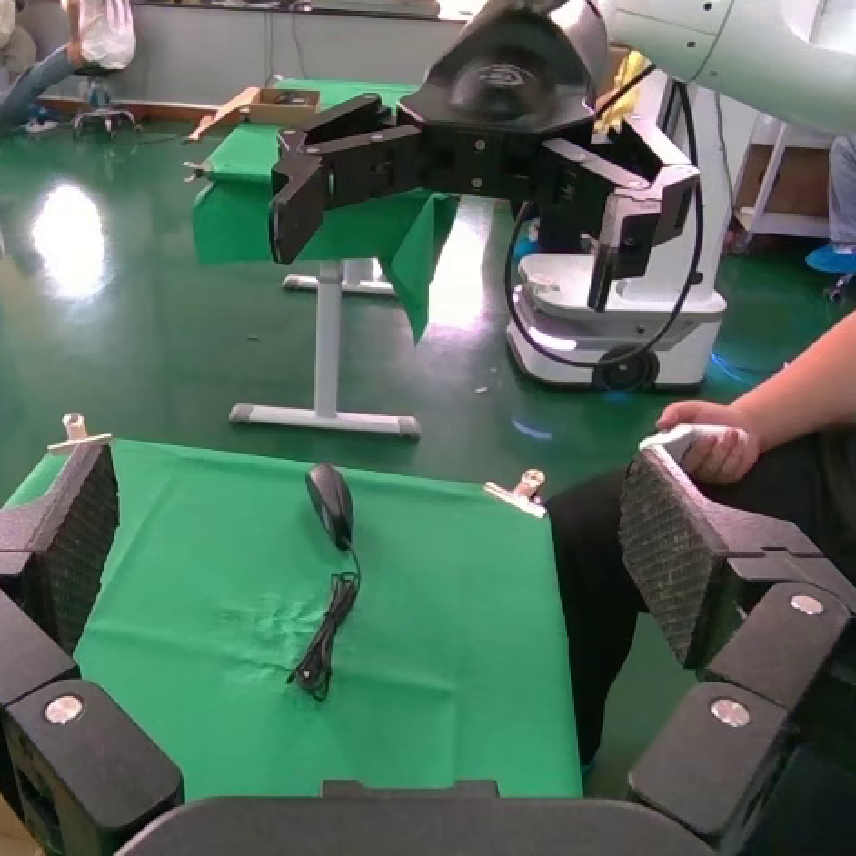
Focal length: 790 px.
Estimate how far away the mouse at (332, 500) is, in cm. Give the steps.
Real size ~ 8.8 cm
Edge pixels: (318, 466), (350, 541)
Size in the image = sqrt((350 - 318)**2 + (541 - 466)**2) = 82 px
Distance from the camera = focal length * real size / size in the image = 790 * 8.8 / 82 = 84.8 cm
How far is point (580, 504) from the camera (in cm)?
83.5
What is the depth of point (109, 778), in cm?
7.7
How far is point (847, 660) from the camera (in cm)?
10.3
